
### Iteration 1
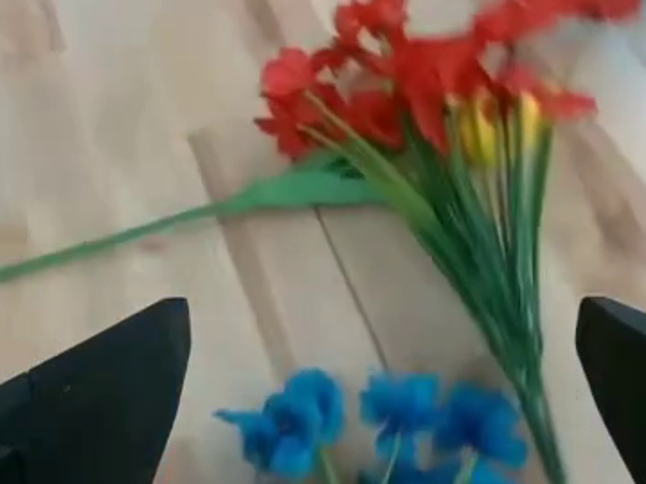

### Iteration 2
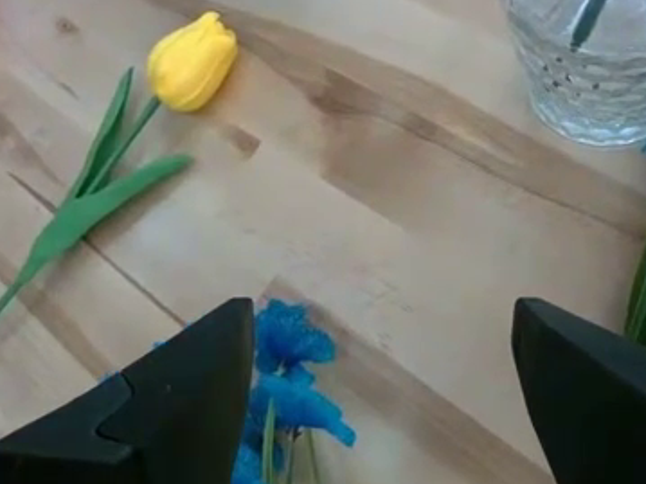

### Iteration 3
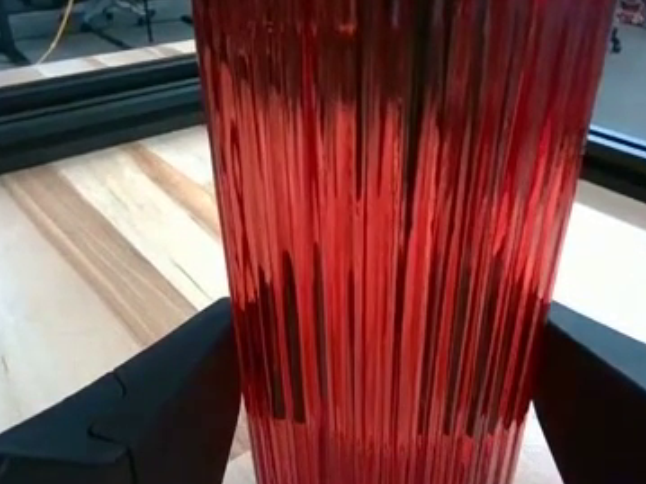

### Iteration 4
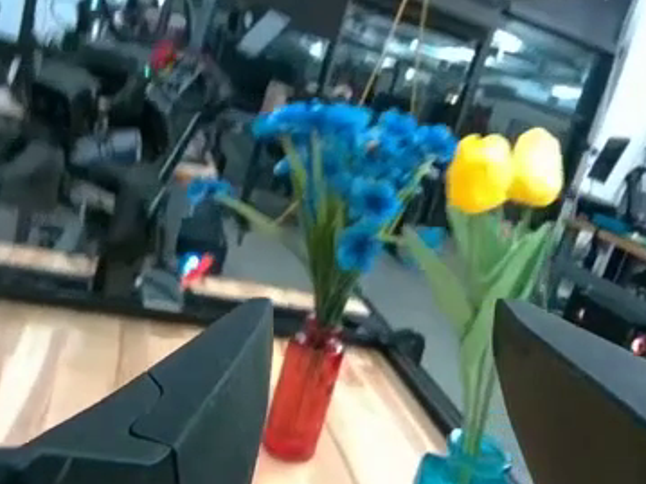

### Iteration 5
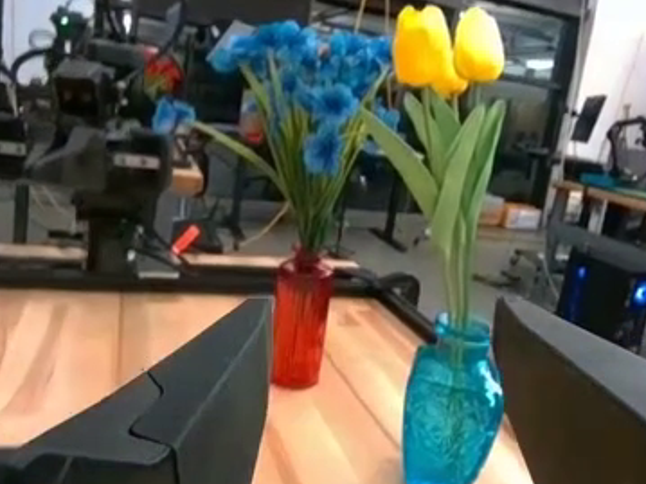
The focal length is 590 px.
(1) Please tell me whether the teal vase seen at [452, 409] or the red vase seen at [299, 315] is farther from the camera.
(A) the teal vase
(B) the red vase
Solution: B
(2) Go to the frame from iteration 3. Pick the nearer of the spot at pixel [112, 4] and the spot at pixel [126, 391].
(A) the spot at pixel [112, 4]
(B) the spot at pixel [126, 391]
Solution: B
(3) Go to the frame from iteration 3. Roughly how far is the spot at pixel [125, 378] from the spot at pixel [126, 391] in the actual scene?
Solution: 0.4 cm
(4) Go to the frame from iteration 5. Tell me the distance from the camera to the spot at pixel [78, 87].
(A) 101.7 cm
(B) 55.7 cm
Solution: B
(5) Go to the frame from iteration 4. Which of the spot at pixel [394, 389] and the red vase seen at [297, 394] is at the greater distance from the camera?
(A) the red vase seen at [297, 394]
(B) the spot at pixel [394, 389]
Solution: B
